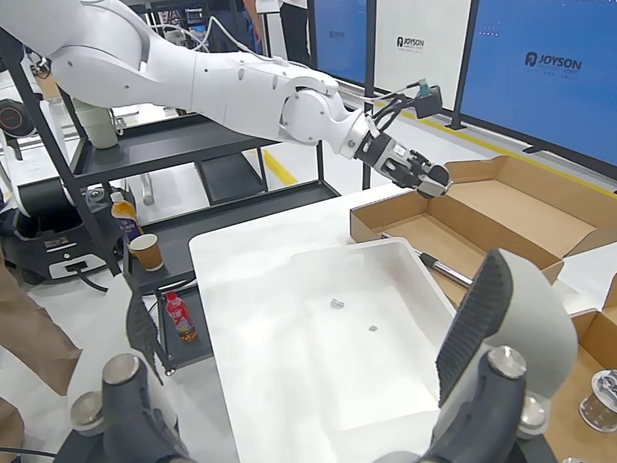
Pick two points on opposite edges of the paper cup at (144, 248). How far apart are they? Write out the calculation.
Real size ≈ 11.4 cm
Edge pixels: (141, 236), (149, 270)
Size in the image = √((149 − 141)² + (270 − 236)²) = 35 px
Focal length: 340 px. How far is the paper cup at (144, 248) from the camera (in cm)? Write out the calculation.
Distance = focal length × real size ÷ size in the image = 340 × 11.4 ÷ 35 = 110.7 cm
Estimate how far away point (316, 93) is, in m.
0.498
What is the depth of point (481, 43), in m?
2.508
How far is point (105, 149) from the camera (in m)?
0.988
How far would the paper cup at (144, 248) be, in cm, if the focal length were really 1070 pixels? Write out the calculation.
Distance = focal length × real size ÷ size in the image = 1070 × 11.4 ÷ 35 = 348.5 cm
